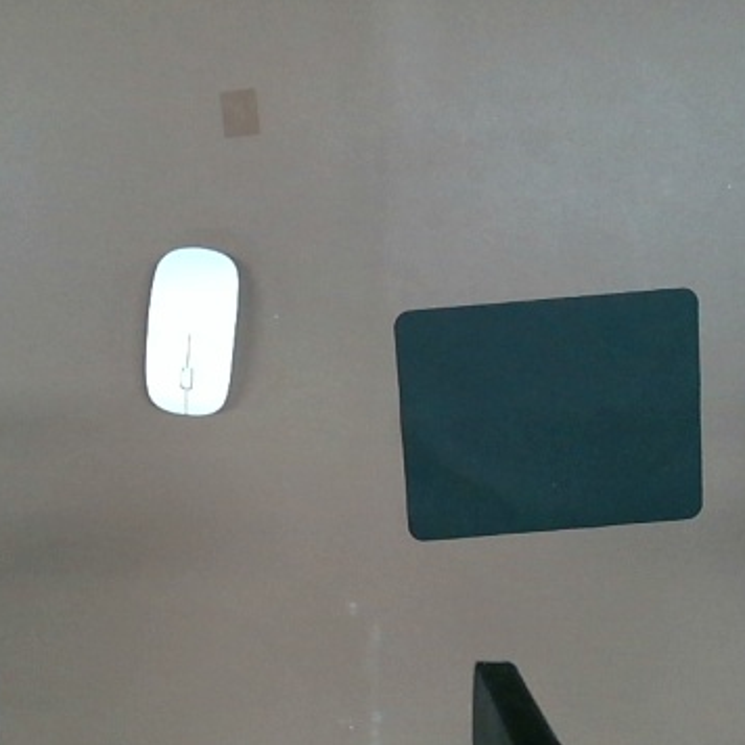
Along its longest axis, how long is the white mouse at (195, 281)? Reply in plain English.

close to 111 mm

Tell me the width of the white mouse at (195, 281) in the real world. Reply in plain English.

Just about 56 mm.

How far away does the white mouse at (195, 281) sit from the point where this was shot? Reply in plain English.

Depth: 538 mm.

